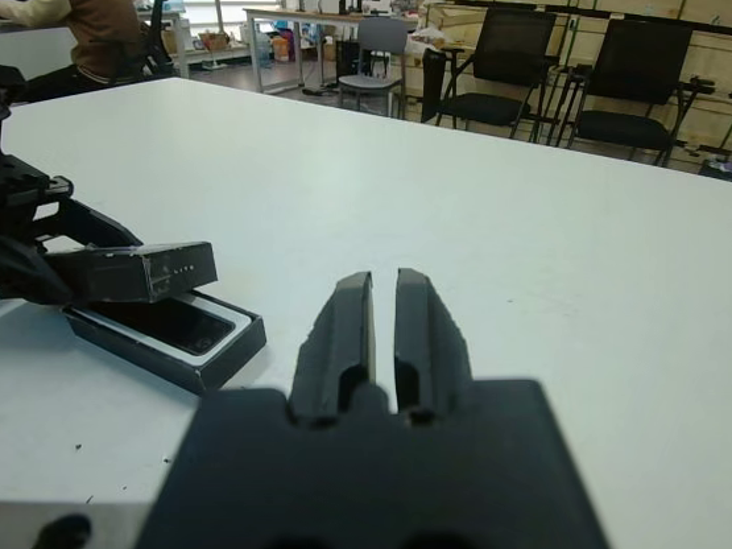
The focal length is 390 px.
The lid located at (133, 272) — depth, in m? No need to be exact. It's roughly 0.21 meters from the lens.
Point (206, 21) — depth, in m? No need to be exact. It's roughly 4.22 meters from the lens.
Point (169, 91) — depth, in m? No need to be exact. It's roughly 0.87 meters from the lens.
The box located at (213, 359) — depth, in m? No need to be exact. It's roughly 0.20 meters from the lens.
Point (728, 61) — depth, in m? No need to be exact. It's roughly 1.97 meters from the lens.
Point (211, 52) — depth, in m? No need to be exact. It's roughly 4.02 meters from the lens.
